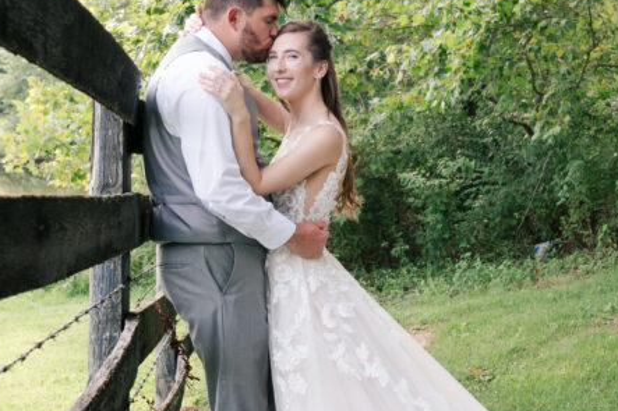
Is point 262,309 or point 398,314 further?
point 398,314

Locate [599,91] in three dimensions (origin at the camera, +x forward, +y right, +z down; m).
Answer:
(11.05, 3.32, -1.32)

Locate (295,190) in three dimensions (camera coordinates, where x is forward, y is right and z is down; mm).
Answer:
(4081, -50, -62)

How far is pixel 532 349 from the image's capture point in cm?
773

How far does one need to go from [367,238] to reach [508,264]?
2.58 meters

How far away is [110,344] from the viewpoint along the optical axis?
138 inches

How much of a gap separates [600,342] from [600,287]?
8.36 ft

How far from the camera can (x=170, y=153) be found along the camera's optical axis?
3.78 m

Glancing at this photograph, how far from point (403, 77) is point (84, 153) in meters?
3.54

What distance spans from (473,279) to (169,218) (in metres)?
8.70

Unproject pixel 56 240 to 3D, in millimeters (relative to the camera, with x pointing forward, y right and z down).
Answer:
(2204, -523, 74)

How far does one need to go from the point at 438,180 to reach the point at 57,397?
6.23m

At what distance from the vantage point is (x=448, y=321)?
9.87m

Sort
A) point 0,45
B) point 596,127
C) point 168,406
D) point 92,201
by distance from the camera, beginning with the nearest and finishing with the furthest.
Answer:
point 0,45 → point 92,201 → point 168,406 → point 596,127

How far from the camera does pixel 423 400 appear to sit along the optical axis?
388 cm

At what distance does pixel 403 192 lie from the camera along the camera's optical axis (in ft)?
46.1

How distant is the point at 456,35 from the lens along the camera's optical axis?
8729mm

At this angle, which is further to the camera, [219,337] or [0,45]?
[219,337]

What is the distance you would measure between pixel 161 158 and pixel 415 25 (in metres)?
6.61

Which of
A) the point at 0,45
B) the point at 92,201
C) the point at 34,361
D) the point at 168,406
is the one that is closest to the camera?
the point at 0,45

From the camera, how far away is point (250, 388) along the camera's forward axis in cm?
382

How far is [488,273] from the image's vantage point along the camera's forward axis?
39.6 ft

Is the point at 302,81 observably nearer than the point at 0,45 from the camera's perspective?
No
